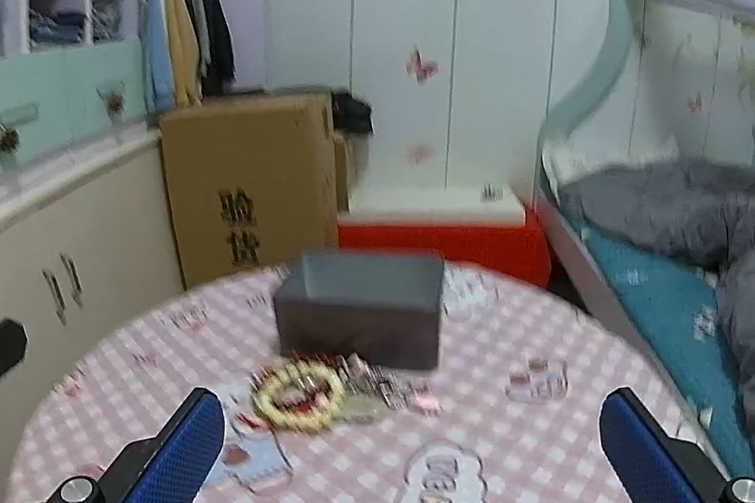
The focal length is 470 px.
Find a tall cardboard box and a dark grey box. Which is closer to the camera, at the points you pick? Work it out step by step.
Tall cardboard box: at (249, 165), depth ≈ 117.0 cm
Dark grey box: at (375, 306), depth ≈ 37.5 cm
Depths: 37.5 < 117.0
Answer: dark grey box
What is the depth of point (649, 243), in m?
1.25
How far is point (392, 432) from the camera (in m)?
0.34
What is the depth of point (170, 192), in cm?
119.8
